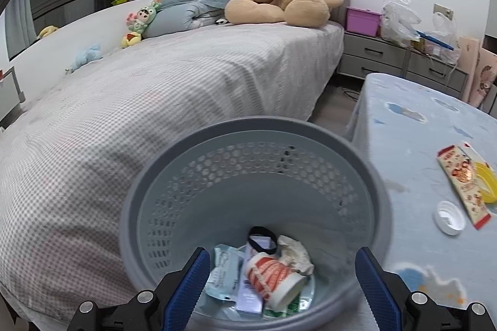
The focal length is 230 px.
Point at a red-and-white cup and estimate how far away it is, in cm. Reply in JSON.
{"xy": [276, 282], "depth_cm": 31.0}
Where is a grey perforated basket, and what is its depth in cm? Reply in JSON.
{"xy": [288, 177], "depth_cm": 33.5}
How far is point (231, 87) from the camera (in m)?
0.386
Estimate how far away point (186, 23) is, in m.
0.975
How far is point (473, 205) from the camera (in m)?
0.202
